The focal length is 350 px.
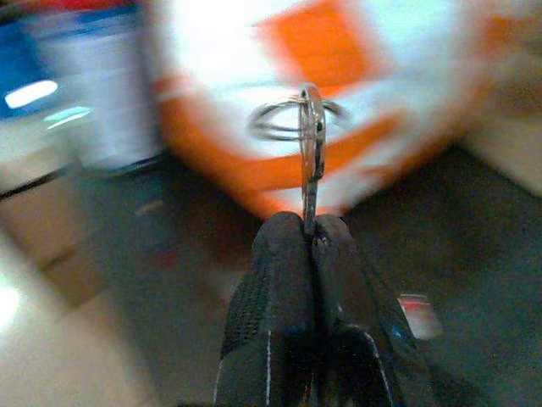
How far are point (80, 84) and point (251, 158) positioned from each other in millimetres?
173

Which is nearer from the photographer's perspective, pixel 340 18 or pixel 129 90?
pixel 340 18

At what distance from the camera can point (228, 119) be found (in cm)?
25.4

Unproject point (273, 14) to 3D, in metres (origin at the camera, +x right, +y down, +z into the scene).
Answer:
(0.000, -0.106, 0.192)

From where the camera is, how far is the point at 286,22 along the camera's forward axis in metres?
0.194

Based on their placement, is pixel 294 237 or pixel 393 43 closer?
pixel 294 237

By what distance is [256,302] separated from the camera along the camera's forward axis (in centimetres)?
6.4

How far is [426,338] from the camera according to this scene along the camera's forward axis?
264mm

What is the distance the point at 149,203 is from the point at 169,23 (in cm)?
16.6

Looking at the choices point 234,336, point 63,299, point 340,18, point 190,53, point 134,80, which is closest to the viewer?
point 234,336

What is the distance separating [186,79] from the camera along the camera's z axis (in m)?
0.268

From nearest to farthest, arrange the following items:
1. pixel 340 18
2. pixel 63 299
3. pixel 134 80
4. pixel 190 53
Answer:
pixel 340 18
pixel 190 53
pixel 134 80
pixel 63 299

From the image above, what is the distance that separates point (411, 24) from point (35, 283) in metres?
1.003

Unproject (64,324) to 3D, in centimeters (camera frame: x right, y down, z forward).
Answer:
(-50.5, 29.1, 83.2)

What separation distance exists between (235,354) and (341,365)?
19mm

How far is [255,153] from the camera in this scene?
0.878ft

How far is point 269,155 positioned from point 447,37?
0.141m

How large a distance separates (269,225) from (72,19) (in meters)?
0.260

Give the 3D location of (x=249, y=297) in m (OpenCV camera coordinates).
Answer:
(-0.005, 0.018, 0.066)

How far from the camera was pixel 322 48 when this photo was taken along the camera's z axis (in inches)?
7.96

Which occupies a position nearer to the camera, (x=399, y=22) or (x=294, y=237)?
(x=294, y=237)

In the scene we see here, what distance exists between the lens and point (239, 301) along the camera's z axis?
67 millimetres

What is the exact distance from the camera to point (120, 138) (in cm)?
33.7
